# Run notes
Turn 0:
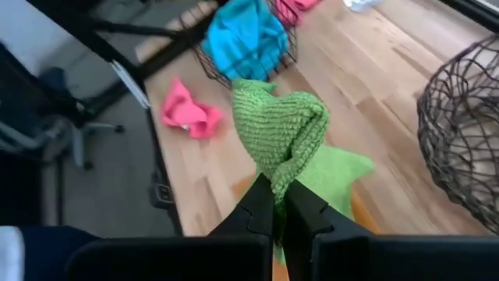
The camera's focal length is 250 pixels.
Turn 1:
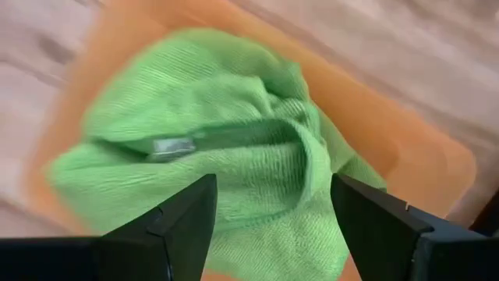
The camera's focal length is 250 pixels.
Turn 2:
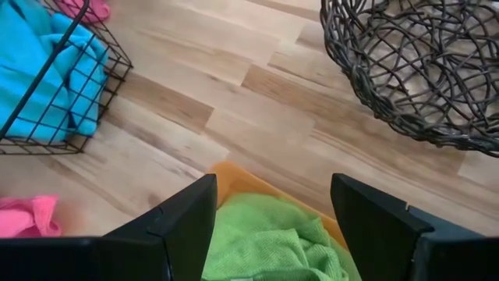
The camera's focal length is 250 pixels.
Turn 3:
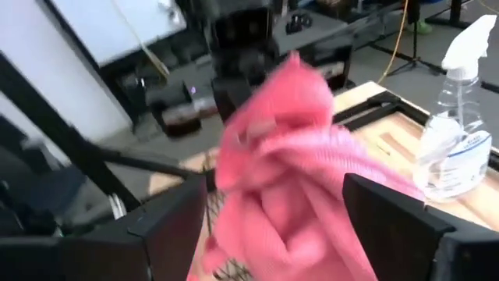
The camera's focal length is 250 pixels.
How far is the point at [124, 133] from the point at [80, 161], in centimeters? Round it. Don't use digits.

three hundred thirty-six centimetres

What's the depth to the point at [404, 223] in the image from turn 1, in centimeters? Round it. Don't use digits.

six centimetres

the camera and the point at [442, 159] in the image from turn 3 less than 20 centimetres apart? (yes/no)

no

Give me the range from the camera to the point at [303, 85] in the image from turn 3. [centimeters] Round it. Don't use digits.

fifteen centimetres

